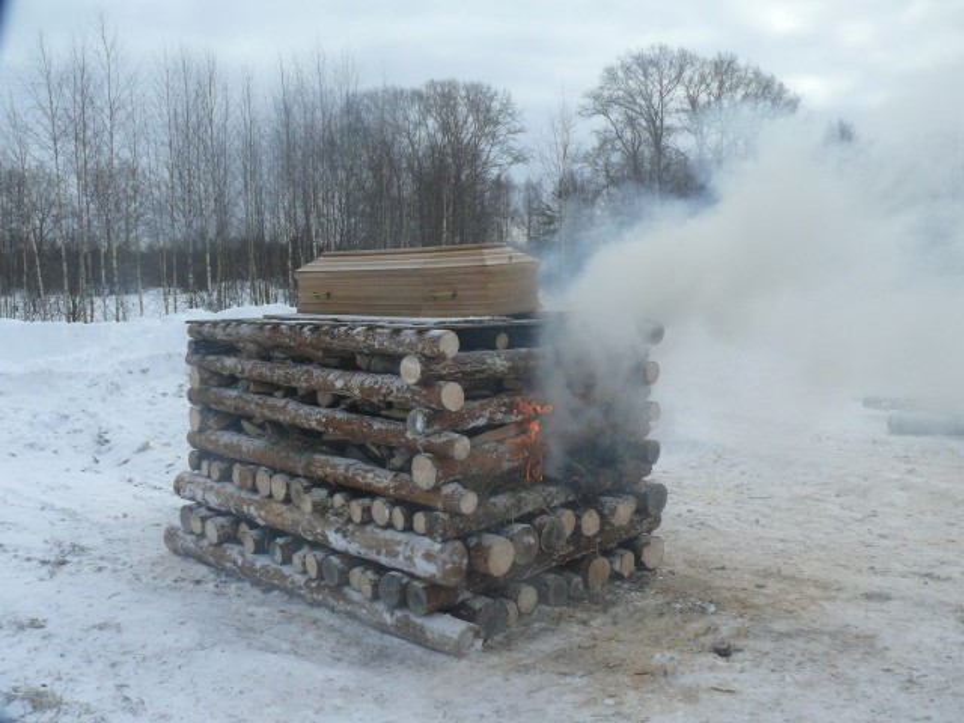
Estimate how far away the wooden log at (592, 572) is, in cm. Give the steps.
Edge pixels: (581, 557), (604, 587)
Physical span ≈ 29.4 cm
Span in the image = sqrt((604 - 581)^2 + (587 - 557)^2) = 38 px
Focal length ≈ 820 px
Distance = focal length * physical span / span in the image = 820 * 29.4 / 38 = 634.4 cm
